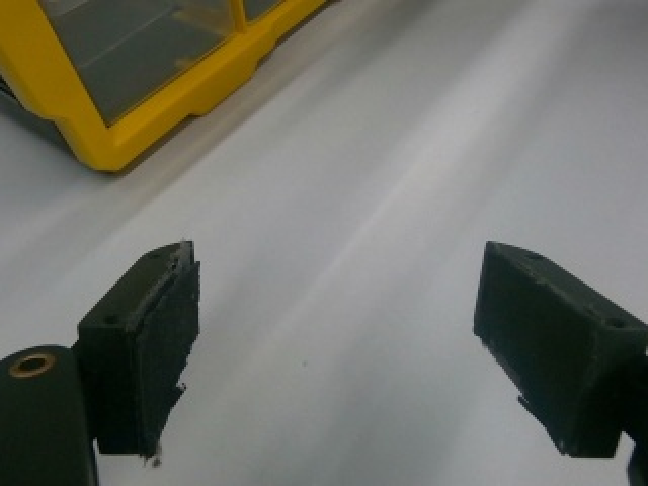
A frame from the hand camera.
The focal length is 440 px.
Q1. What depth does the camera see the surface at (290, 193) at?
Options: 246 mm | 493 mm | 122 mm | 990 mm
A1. 246 mm

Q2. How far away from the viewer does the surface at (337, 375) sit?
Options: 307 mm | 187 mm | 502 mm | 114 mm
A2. 187 mm

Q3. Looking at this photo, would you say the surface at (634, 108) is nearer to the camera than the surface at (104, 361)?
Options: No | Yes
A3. No

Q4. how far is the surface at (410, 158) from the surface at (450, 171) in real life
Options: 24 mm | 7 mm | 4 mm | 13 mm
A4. 24 mm

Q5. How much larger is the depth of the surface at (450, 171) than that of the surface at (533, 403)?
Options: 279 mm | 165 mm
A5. 165 mm

